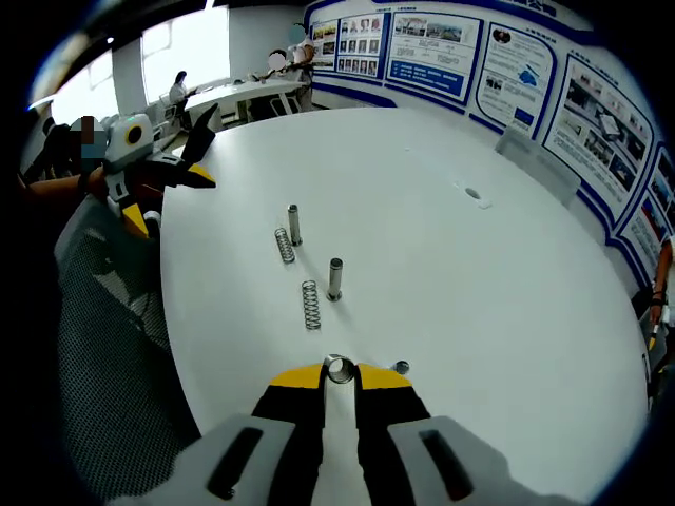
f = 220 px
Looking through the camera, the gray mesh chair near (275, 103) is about 177.6 cm away.
